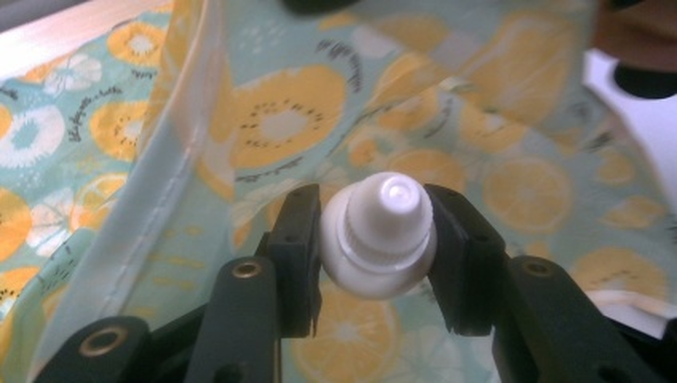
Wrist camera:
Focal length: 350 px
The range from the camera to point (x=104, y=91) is 23.1 centimetres.
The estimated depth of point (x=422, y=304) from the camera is 16.8 centimetres.
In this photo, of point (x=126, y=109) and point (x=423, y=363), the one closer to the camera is point (x=423, y=363).
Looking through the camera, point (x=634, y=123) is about 27.0 centimetres away.
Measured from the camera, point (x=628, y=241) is 18.7 centimetres away.
